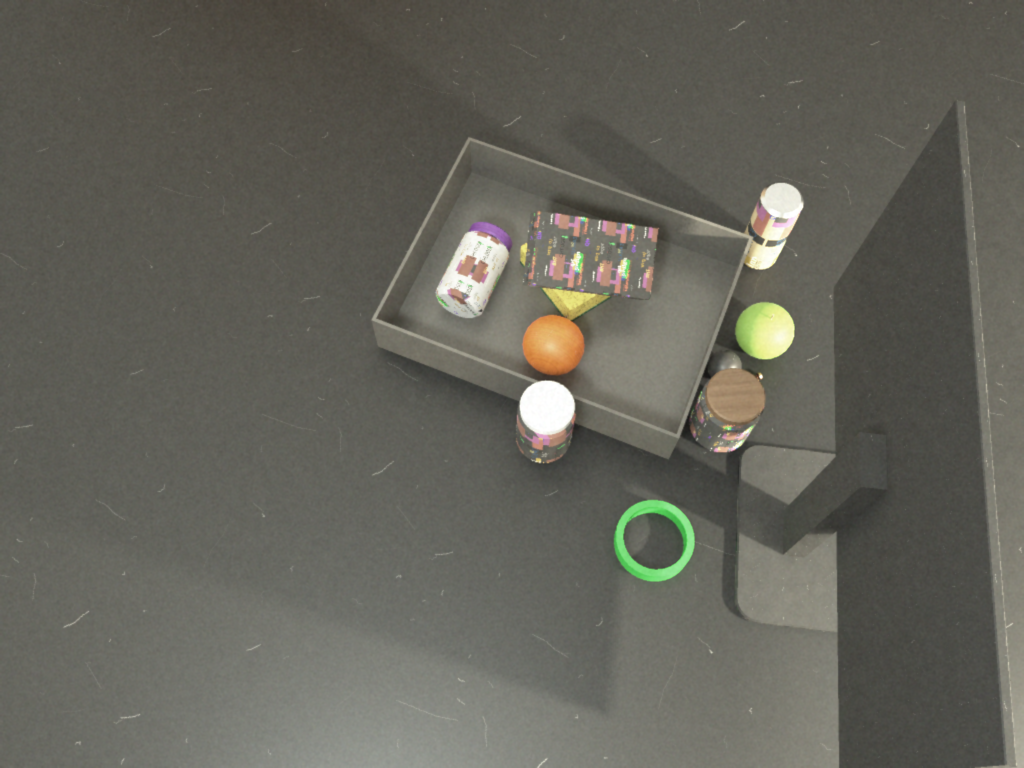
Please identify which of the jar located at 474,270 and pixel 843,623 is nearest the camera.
pixel 843,623
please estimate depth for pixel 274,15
4.9 feet
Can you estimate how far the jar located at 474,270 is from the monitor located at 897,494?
1.9 feet
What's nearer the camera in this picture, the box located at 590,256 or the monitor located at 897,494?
the monitor
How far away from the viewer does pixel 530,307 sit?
4.3 feet
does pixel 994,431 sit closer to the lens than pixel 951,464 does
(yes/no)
no
